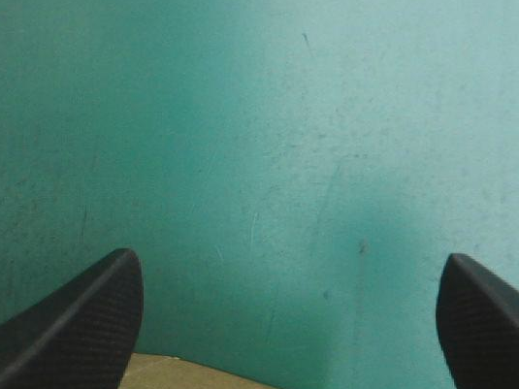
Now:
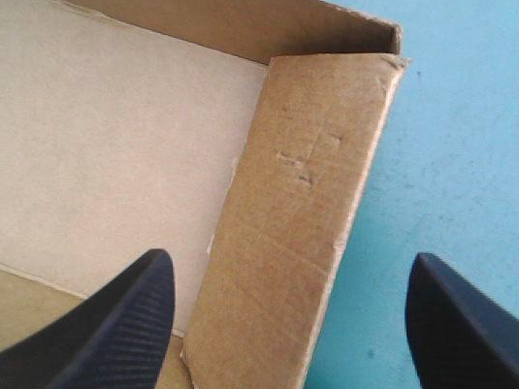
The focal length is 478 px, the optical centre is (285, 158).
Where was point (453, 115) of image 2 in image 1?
[344, 63]
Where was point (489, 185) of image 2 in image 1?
[391, 115]
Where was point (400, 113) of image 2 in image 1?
[297, 74]
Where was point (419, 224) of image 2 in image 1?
[339, 167]
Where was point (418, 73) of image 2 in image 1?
[304, 35]
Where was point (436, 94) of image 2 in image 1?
[324, 49]
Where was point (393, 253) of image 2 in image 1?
[323, 199]
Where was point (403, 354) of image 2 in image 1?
[354, 286]
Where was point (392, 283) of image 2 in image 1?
[329, 226]
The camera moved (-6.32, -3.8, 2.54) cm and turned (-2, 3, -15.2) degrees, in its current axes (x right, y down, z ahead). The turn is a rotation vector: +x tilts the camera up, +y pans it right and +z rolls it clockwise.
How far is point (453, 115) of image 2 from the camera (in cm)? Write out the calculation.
Match in image 1: (344, 63)
Lens distortion: small
Corrected for the turn = (344, 63) rotated by (2, -3, 15.2) degrees = (344, 62)
Disparity in x = 344 - 453 = -109 px
Pixels from centre = 344 - 285 = 59 px
Depth = (focal length * move right - pixels from centre * move ahead) / disparity = (478 * (-6.32) - 59 * 2.54) / (-109) = (-3020.96 - 149.86) / (-109) = -3170.82 / (-109) = 29.1 cm
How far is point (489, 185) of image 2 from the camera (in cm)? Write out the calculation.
Match in image 1: (391, 115)
Lens distortion: small
Corrected for the turn = (391, 115) rotated by (2, -3, 15.2) degrees = (375, 125)
Disparity in x = 375 - 489 = -114 px
Pixels from centre = 375 - 285 = 90 px
Depth = (focal length * move right - pixels from centre * move ahead) / disparity = (478 * (-6.32) - 90 * 2.54) / (-114) = (-3020.96 - 228.6) / (-114) = -3249.56 / (-114) = 28.5 cm
